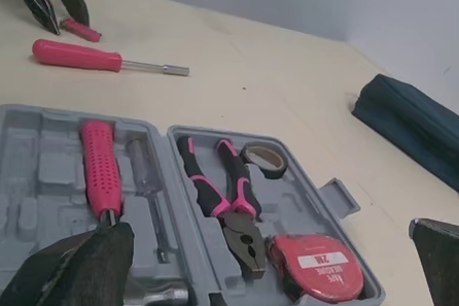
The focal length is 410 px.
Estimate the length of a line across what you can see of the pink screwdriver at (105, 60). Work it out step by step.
Real size ~ 17.7 cm
Endpoints: (32, 49), (188, 74)
Apparent size = sqrt((188 - 32)**2 + (74 - 49)**2) = 158 px
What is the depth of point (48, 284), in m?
0.062
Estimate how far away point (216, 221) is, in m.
0.286
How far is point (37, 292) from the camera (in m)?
0.061
